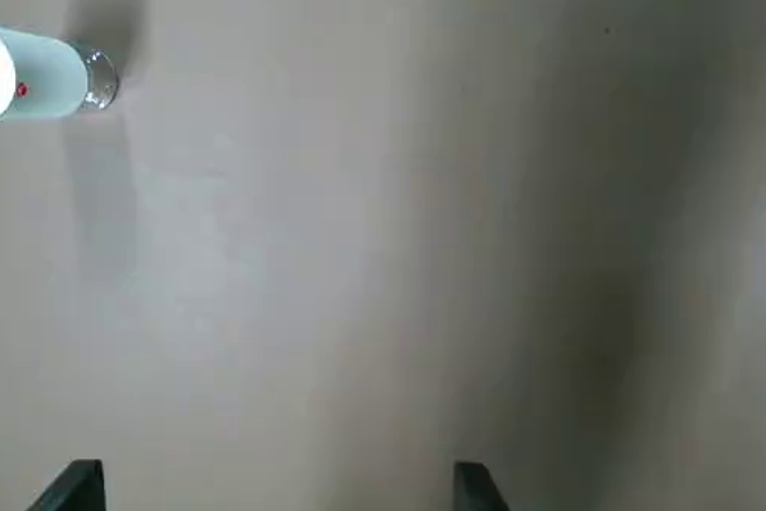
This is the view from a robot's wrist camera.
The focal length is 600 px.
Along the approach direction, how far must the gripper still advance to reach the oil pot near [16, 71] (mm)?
223 mm
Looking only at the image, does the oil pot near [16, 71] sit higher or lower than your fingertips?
higher
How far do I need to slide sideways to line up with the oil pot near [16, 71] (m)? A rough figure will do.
left 0.18 m
